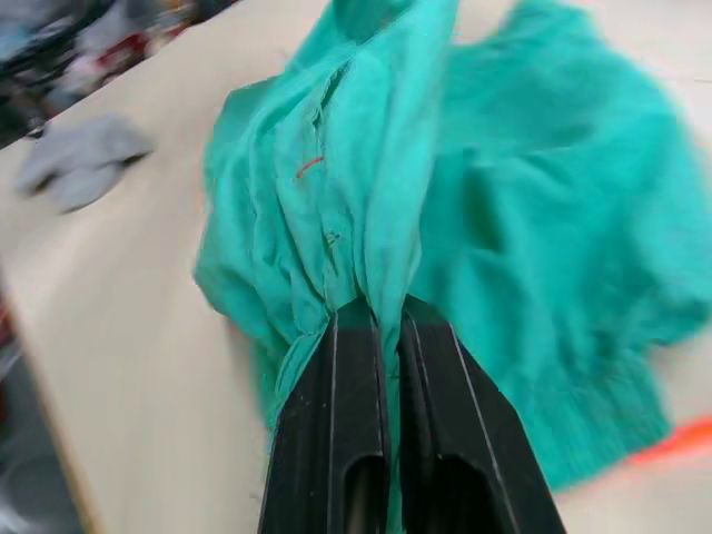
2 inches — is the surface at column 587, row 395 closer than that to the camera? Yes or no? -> no
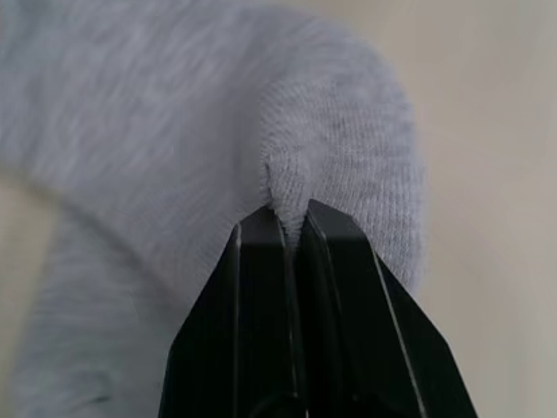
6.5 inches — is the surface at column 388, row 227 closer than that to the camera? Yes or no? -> yes
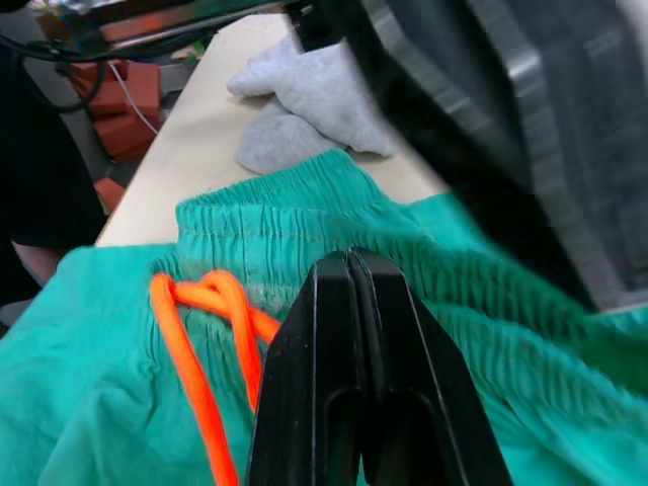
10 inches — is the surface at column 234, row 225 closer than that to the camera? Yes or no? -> yes
